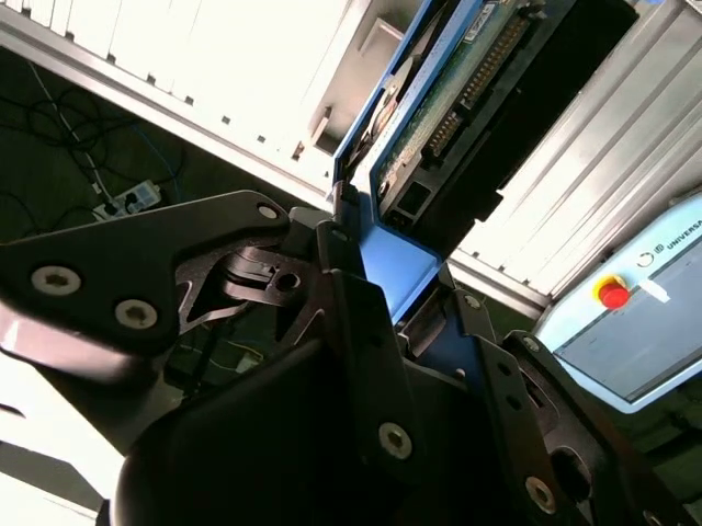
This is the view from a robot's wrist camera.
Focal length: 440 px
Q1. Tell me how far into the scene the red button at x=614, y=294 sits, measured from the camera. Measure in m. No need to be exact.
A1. Approximately 0.48 meters.

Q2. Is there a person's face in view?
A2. No, there isn't.

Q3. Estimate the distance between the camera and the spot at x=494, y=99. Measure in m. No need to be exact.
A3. It's roughly 0.11 meters from the lens.

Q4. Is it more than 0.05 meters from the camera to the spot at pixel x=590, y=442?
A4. Yes.

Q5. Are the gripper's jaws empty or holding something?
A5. Holding something blue

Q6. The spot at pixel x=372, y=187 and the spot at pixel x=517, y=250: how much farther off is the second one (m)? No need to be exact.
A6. That's about 0.37 meters.

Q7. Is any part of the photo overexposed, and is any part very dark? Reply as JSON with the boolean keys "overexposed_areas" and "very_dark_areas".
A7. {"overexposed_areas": true, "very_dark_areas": true}

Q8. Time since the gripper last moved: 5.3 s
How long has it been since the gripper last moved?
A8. It has been 5.3 seconds since the gripper last moved.

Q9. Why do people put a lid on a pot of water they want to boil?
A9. A lid keeps the heat in, so the water boils sooner.

